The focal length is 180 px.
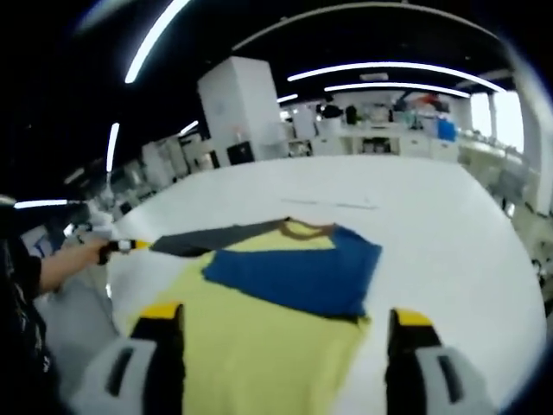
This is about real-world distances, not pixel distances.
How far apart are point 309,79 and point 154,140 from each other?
5471mm

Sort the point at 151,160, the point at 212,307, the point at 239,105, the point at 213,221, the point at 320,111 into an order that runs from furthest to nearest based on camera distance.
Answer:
the point at 151,160 > the point at 320,111 > the point at 239,105 > the point at 213,221 > the point at 212,307

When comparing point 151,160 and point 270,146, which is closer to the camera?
point 270,146

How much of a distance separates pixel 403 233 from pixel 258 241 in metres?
0.307

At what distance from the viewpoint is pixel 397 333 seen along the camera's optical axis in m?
0.069

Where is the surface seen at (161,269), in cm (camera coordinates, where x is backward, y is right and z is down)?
(-37.6, -31.2, 11.5)

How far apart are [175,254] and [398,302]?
502 millimetres

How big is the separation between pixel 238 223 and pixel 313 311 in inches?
13.50

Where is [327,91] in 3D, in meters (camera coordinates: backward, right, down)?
(-5.143, 1.592, -4.792)

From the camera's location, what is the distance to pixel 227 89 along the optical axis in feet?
7.307

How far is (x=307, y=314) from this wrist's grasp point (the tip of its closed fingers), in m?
0.117

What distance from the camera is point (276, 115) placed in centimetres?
292.4

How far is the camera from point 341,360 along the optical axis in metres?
0.153

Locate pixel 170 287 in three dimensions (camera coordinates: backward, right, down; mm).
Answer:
(-313, -238, 134)

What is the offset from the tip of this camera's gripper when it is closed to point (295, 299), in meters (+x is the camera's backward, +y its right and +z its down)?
(-0.116, 0.005, 0.053)

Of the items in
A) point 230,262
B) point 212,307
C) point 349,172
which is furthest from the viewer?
point 349,172

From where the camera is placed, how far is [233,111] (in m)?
2.418

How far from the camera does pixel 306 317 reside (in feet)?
0.712

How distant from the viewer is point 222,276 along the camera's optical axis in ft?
1.037

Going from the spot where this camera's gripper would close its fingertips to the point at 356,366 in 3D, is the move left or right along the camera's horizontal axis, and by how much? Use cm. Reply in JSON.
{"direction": "right", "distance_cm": 6.8}

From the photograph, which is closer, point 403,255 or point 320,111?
point 403,255

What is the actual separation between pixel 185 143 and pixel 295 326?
6.768m

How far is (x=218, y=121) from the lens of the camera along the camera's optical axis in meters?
2.621

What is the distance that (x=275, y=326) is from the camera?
21.4cm

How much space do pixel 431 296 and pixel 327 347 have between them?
0.538 feet

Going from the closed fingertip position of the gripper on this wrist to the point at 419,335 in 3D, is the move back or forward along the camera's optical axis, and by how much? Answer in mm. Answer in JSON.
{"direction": "back", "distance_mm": 70}
